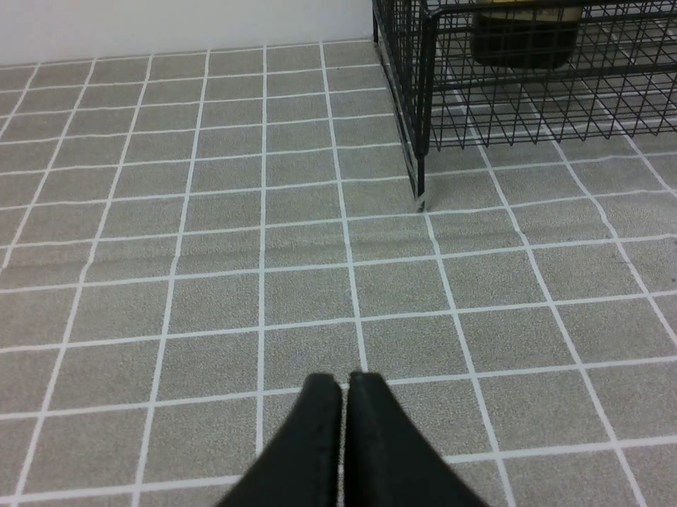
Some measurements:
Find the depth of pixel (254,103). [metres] roughly 0.480 m
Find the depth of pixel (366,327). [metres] roughly 0.309 m
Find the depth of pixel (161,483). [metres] roughly 0.251 m
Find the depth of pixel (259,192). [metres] roughly 0.395 m
